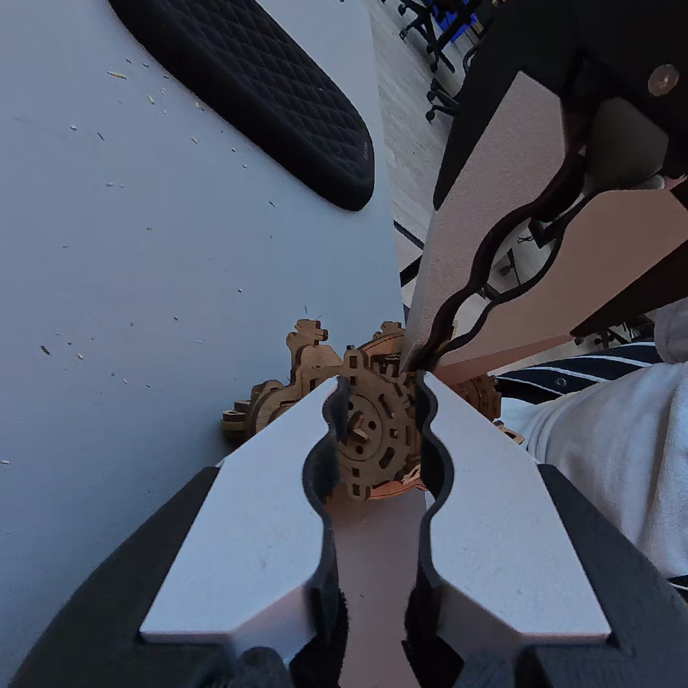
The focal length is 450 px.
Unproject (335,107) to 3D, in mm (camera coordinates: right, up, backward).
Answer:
(-3, 171, -371)

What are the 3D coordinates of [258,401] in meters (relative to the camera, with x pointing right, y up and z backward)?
(-0.030, -0.022, -0.161)

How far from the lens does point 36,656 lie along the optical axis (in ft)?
0.193

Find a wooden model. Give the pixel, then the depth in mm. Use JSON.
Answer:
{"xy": [371, 439], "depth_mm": 150}

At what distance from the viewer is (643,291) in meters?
0.119

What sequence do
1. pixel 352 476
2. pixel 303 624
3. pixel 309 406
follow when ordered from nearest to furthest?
pixel 303 624
pixel 309 406
pixel 352 476

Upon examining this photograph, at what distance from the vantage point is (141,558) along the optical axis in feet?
0.239

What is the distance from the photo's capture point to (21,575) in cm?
11.6

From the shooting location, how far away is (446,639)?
6.6 cm

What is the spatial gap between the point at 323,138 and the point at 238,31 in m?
0.075

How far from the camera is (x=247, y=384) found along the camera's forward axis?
7.84 inches

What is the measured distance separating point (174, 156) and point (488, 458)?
8.76 inches

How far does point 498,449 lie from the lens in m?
0.094

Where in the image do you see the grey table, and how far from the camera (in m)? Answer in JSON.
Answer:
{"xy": [27, 289], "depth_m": 0.161}

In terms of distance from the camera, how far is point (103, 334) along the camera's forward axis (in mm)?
170

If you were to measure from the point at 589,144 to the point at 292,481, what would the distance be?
133 mm

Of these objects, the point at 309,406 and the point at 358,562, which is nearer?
the point at 309,406

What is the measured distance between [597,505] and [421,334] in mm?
207

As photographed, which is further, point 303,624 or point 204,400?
point 204,400
